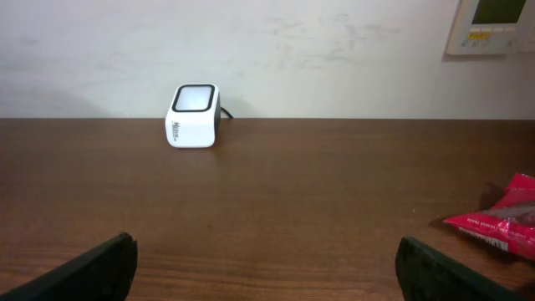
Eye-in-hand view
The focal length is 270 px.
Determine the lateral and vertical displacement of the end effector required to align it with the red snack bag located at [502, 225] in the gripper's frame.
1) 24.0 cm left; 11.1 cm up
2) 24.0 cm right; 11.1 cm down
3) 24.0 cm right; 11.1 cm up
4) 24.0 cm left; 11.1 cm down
2) 24.0 cm right; 11.1 cm down
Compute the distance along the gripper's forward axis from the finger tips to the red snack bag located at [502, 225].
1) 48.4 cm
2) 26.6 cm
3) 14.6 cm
3) 14.6 cm
